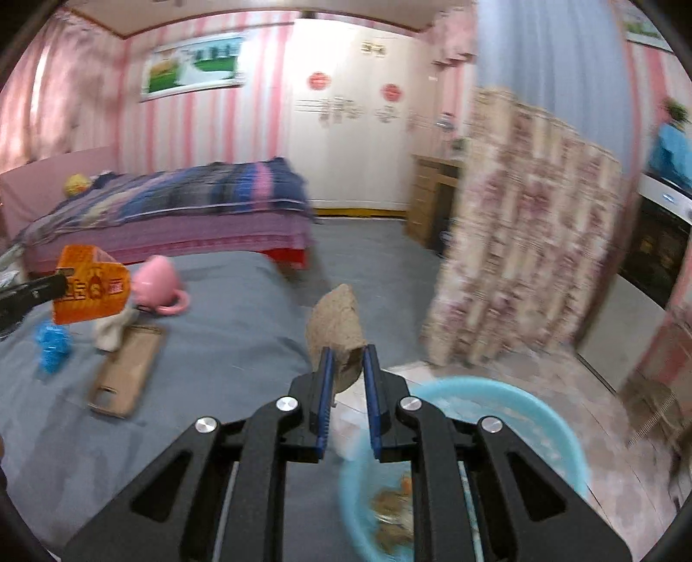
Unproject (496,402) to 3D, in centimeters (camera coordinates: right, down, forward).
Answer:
(18.1, 14.4, 26.3)

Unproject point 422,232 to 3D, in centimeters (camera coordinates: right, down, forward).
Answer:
(62.6, -42.5, 210.8)

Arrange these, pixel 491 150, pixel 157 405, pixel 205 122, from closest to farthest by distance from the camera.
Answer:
pixel 157 405 < pixel 491 150 < pixel 205 122

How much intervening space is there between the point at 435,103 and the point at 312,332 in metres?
3.121

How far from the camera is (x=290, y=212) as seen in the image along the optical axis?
1.180m

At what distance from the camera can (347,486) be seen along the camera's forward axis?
0.577 ft

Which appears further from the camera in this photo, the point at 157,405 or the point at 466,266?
the point at 466,266

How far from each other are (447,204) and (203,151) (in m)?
2.686

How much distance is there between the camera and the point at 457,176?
1662 mm

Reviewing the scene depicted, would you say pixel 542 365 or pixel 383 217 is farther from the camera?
pixel 383 217

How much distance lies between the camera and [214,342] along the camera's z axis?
0.978 ft

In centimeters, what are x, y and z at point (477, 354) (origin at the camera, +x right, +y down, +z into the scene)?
(49.4, 26.8, 89.8)

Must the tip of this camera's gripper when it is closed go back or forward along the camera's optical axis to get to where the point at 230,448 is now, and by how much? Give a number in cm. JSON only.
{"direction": "back", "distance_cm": 6.8}

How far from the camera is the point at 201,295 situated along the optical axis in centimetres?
38.5

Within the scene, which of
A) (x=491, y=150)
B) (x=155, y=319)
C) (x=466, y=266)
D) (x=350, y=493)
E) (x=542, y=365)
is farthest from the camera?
(x=542, y=365)

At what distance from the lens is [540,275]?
0.762 meters

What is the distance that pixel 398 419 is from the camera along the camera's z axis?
7.5 centimetres

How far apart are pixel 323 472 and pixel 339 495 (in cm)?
2.5

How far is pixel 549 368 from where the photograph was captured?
0.932 metres

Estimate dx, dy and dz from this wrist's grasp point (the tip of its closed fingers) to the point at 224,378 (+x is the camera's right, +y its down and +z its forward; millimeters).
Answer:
(-134, 67, 127)

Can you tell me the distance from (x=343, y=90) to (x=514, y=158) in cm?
221.1

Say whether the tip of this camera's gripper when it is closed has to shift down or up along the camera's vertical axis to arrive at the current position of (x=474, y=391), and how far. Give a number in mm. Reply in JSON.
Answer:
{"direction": "down", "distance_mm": 89}

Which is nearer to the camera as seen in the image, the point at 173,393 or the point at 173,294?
the point at 173,393

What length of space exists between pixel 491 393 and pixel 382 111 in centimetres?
275.6

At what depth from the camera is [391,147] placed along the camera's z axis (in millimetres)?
2489

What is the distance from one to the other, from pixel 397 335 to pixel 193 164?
9.663 feet

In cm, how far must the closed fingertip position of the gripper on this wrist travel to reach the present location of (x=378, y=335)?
101.9
